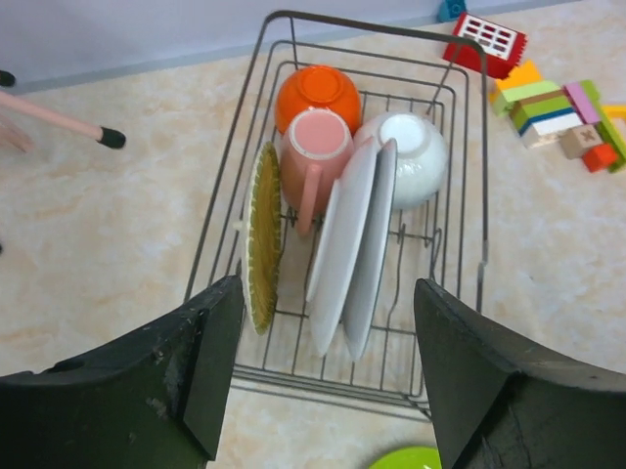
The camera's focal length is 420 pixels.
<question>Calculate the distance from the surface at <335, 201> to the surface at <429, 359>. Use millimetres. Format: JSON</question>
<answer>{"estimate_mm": 228}</answer>
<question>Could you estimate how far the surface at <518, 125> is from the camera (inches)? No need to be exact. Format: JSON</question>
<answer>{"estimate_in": 22}</answer>
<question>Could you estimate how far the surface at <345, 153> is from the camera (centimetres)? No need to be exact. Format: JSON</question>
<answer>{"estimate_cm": 40}</answer>
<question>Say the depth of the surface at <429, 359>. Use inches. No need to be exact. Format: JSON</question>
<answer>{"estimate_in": 5}</answer>
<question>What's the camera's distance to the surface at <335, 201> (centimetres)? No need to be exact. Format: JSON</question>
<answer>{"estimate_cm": 34}</answer>
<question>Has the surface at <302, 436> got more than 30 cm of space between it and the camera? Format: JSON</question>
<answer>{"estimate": true}</answer>
